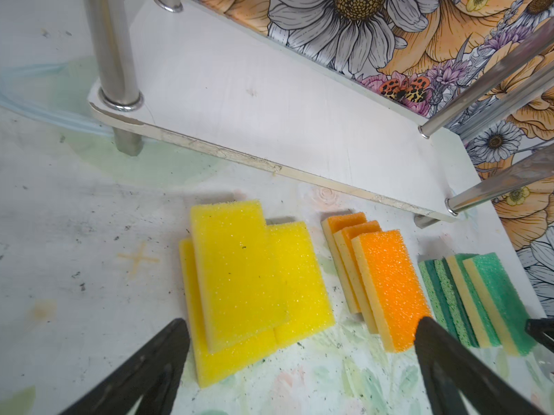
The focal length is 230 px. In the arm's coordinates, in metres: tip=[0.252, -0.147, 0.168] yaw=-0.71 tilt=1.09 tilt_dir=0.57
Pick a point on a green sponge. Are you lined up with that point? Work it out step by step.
Green sponge: pixel (490, 280)
Going straight down, the gripper lands at: (230, 344)
Gap right in the image ≈ 0.340 m
Gap up in the image ≈ 0.072 m
Image right, in the arm's axes = (cos(yaw), sin(yaw)) = (cos(-0.71), sin(-0.71)) = (0.758, -0.652)
Image up, in the arm's axes = (-sin(yaw), cos(yaw)) = (0.652, 0.758)
Move = gap right × image right + gap up × image up = 0.340 × (0.758, -0.652) + 0.072 × (0.652, 0.758) = (0.305, -0.167) m
Goal = tip + move = (0.252, -0.147) + (0.305, -0.167) = (0.557, -0.314) m
Length of the move = √(0.305² + (-0.167)²) = 0.348 m
Lined up (within 0.02 m)? 0.348 ≥ 0.02, so no
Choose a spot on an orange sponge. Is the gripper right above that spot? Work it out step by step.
Orange sponge: pixel (398, 303)
Going straight down, the gripper lands at: (230, 344)
Gap right in the image ≈ 0.170 m
Gap up in the image ≈ 0.035 m
Image right, in the arm's axes = (cos(yaw), sin(yaw)) = (cos(-0.71), sin(-0.71)) = (0.758, -0.652)
Image up, in the arm's axes = (-sin(yaw), cos(yaw)) = (0.652, 0.758)
Move = gap right × image right + gap up × image up = 0.170 × (0.758, -0.652) + 0.035 × (0.652, 0.758) = (0.152, -0.084) m
Goal = tip + move = (0.252, -0.147) + (0.152, -0.084) = (0.404, -0.231) m
Length of the move = √(0.152² + (-0.084)²) = 0.174 m
Lined up (within 0.02 m)? 0.174 ≥ 0.02, so no
